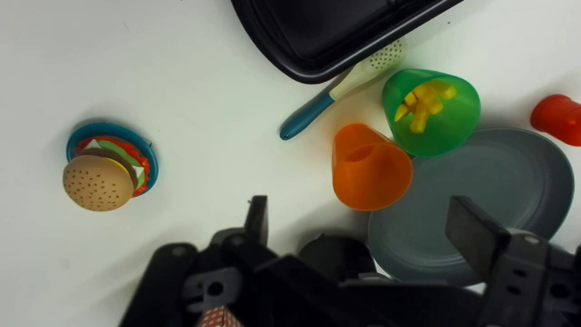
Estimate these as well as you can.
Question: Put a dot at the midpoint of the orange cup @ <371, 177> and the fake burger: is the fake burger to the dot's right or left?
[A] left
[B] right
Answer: A

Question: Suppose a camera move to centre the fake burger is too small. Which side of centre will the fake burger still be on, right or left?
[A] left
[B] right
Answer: A

